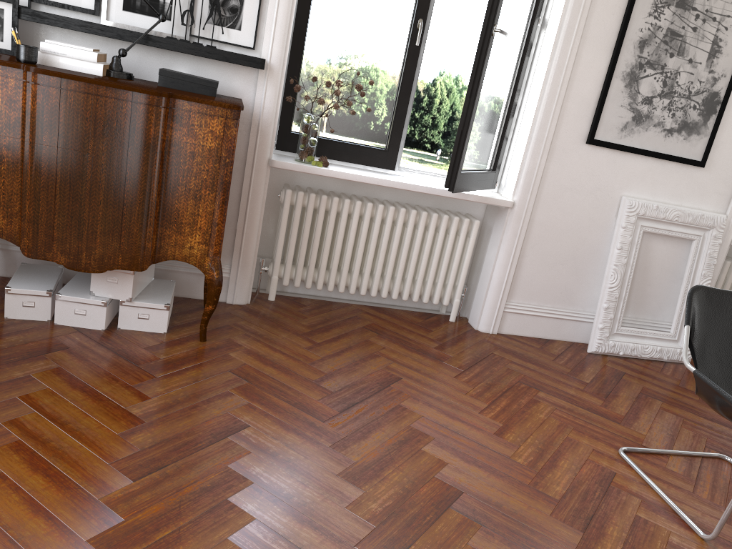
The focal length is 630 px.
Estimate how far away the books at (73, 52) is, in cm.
297.3
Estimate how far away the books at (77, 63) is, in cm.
298.3
